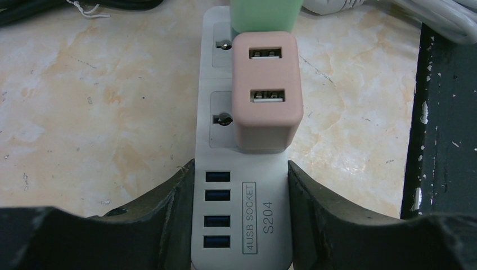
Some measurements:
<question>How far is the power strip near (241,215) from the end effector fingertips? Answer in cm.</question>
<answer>The power strip near (241,215) is 4 cm away.</answer>
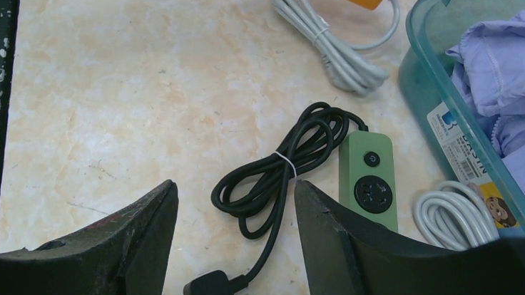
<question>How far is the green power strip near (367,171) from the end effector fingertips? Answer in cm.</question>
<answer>The green power strip near (367,171) is 19 cm away.</answer>
